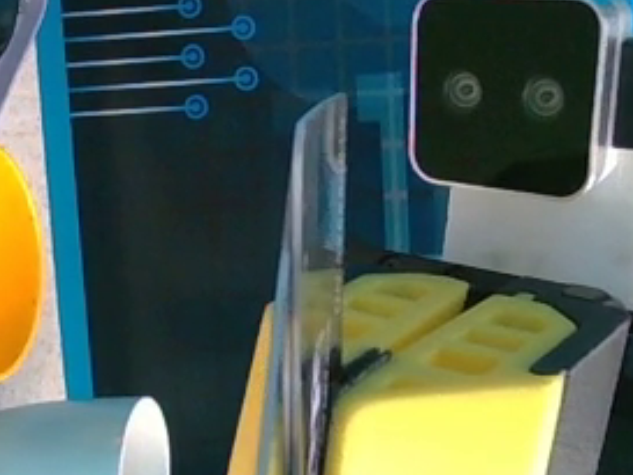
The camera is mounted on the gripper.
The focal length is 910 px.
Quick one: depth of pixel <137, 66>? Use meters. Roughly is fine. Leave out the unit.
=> 0.69
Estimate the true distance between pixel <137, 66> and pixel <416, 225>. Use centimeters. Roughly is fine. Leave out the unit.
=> 24
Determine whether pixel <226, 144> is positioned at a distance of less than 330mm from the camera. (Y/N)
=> N
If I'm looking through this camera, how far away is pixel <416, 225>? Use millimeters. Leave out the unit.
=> 668
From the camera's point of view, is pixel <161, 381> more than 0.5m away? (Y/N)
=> Y
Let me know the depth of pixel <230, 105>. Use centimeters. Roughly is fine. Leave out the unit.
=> 68
